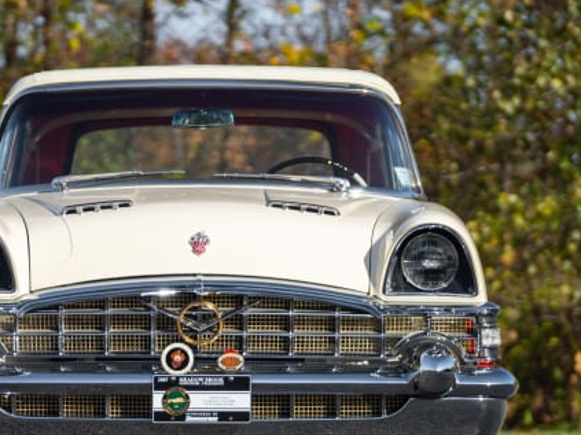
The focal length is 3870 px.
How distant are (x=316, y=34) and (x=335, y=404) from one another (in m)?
26.3

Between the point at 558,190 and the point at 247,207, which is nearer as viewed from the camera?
the point at 247,207

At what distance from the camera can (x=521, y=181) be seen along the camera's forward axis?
118 ft

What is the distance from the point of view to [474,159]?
36508mm

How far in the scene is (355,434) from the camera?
1400 cm

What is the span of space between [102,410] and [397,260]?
1.28 m

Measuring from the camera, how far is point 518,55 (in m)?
35.0

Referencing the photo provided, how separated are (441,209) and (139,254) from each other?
1354 mm

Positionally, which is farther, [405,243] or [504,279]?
[504,279]

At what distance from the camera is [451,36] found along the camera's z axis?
37148 mm

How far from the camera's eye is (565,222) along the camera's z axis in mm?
34107

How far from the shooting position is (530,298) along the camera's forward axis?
33588 millimetres

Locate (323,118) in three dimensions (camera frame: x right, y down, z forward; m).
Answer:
(0.15, -0.44, 17.21)

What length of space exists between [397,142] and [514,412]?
18591 mm

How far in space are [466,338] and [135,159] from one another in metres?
4.14

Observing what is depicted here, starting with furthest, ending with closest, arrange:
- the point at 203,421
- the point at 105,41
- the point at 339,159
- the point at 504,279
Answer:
1. the point at 105,41
2. the point at 504,279
3. the point at 339,159
4. the point at 203,421

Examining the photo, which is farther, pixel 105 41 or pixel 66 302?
pixel 105 41

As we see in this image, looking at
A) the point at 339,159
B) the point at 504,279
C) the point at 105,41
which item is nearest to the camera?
the point at 339,159

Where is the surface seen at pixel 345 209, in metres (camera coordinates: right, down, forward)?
(0.21, -0.03, 15.04)

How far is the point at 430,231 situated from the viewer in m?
14.6

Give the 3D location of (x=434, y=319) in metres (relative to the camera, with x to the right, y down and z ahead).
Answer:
(0.53, 0.37, 14.27)

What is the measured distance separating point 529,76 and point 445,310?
2018cm

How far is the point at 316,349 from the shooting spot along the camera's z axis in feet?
46.6
